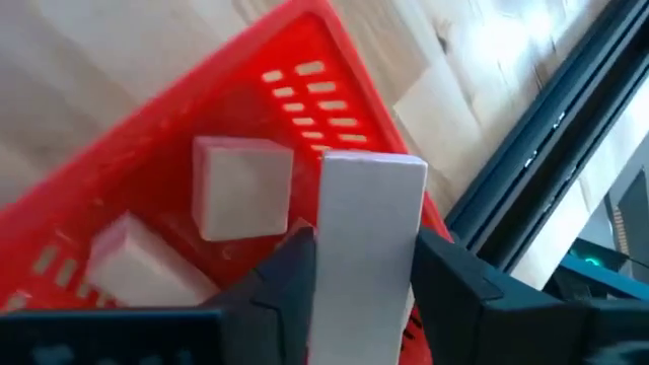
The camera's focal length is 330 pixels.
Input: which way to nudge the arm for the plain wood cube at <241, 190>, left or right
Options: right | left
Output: left
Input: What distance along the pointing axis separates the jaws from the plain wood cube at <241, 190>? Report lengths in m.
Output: 0.013 meters
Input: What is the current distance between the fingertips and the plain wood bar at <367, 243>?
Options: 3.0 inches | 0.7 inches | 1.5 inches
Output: 0.7 inches
